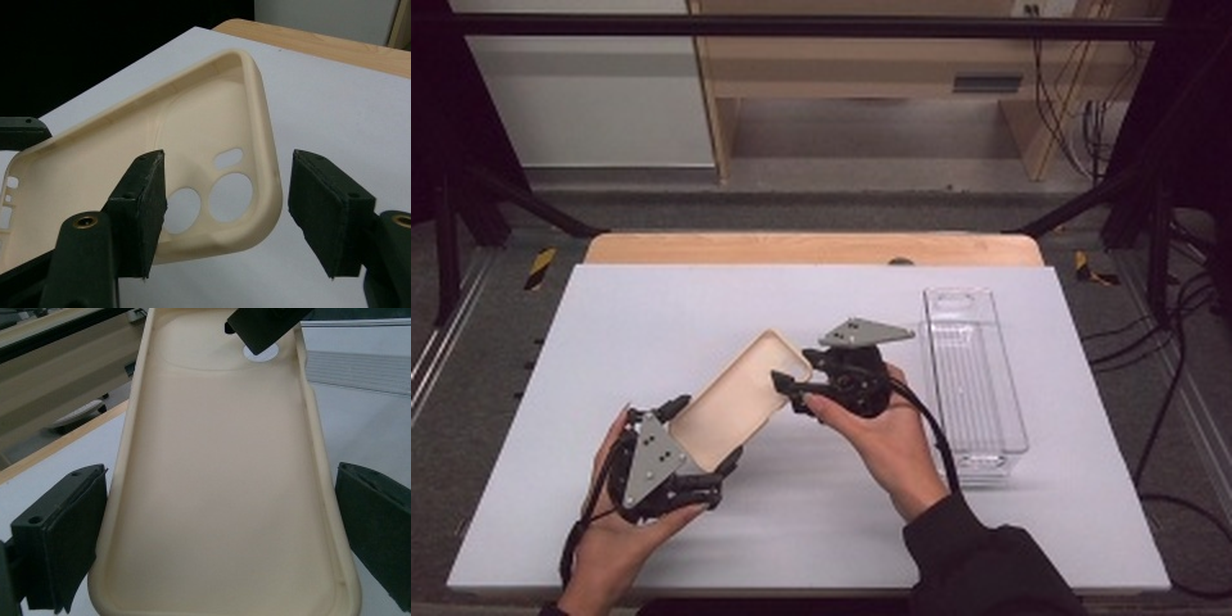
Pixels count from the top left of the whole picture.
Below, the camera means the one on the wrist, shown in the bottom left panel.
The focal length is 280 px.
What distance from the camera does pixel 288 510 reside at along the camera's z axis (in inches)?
3.90

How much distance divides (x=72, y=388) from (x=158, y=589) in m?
1.458

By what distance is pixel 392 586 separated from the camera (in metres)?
0.075

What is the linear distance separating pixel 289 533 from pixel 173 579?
41mm

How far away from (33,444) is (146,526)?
6.824 ft

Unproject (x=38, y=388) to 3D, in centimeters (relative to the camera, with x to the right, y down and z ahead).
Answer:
(-76.6, -34.0, 123.1)

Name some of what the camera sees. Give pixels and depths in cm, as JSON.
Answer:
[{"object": "case", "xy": [221, 467], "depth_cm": 11.5}]

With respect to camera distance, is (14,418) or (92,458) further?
(14,418)

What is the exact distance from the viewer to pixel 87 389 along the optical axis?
54.44 inches

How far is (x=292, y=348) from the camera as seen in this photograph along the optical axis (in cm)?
17.1

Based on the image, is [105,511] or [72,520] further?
[105,511]

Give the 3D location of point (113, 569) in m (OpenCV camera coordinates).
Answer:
(-0.030, 0.035, 0.088)

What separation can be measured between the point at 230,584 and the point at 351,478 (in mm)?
50

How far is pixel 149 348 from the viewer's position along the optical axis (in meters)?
0.174

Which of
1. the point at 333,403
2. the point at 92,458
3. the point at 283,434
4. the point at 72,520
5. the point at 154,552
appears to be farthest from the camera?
the point at 92,458

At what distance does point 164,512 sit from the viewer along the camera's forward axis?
100 mm

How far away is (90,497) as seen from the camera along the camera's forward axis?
81 mm

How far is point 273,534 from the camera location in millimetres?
95
